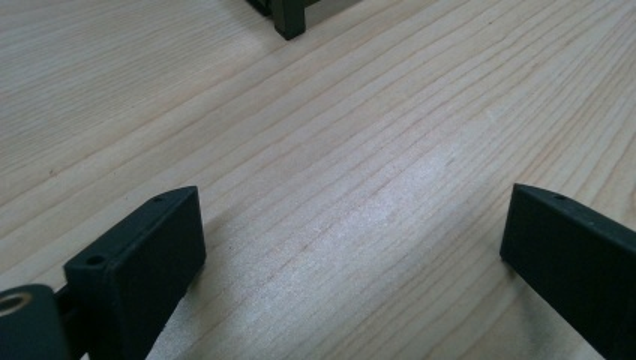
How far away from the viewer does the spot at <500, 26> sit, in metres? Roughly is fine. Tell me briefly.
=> The depth of the spot at <500, 26> is 0.07 m.
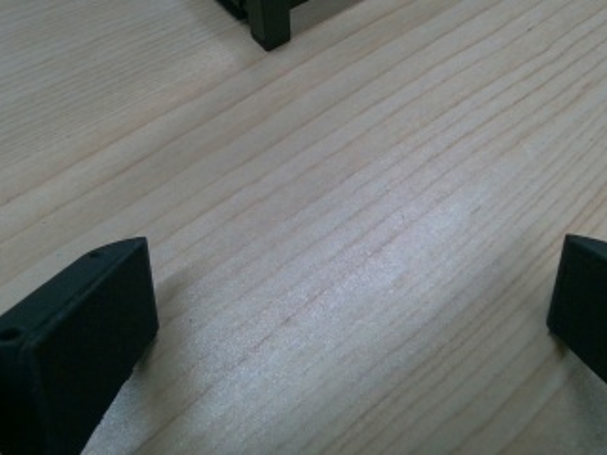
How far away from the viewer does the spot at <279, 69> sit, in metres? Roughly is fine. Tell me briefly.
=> The depth of the spot at <279, 69> is 0.06 m.
